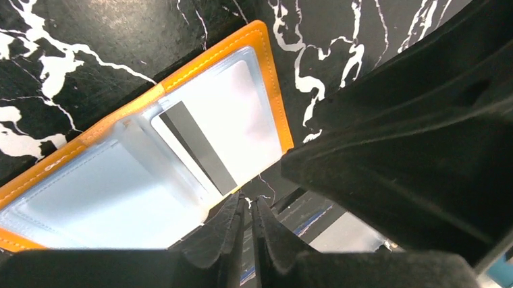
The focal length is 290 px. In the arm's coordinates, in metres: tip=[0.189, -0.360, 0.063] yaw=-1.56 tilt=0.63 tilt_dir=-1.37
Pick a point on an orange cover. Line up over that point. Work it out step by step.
Orange cover: pixel (251, 36)
Spot straight below the gripper: (209, 158)
Offset right in the image ≈ 0.032 m
Offset up in the image ≈ 0.063 m
Image right, in the arm's axes = (cos(yaw), sin(yaw)) = (cos(-1.56), sin(-1.56)) = (0.011, -1.000)
Image up, in the arm's axes = (-sin(yaw), cos(yaw)) = (1.000, 0.011)
Move = offset right · image right + offset up · image up = 0.032 · (0.011, -1.000) + 0.063 · (1.000, 0.011) = (0.063, -0.031) m
Goal = tip + move = (0.189, -0.360) + (0.063, -0.031) = (0.252, -0.391) m
Distance to move = √(0.063² + (-0.031)²) = 0.070 m
Lined up already (within 0.02 m)? 0.070 ≥ 0.02, so no
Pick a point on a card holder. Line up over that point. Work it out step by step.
Card holder: pixel (126, 189)
Spot straight below the gripper: (209, 158)
Offset right in the image ≈ -0.048 m
Offset up in the image ≈ 0.005 m (measured in the arm's xy plane; from this camera angle, the point appears below the landing spot)
Image right, in the arm's axes = (cos(yaw), sin(yaw)) = (cos(-1.56), sin(-1.56)) = (0.011, -1.000)
Image up, in the arm's axes = (-sin(yaw), cos(yaw)) = (1.000, 0.011)
Move = offset right · image right + offset up · image up = -0.048 · (0.011, -1.000) + 0.005 · (1.000, 0.011) = (0.004, 0.048) m
Goal = tip + move = (0.189, -0.360) + (0.004, 0.048) = (0.193, -0.312) m
Distance to move = √(0.004² + 0.048²) = 0.048 m
Lined up already (within 0.02 m)? 0.048 ≥ 0.02, so no
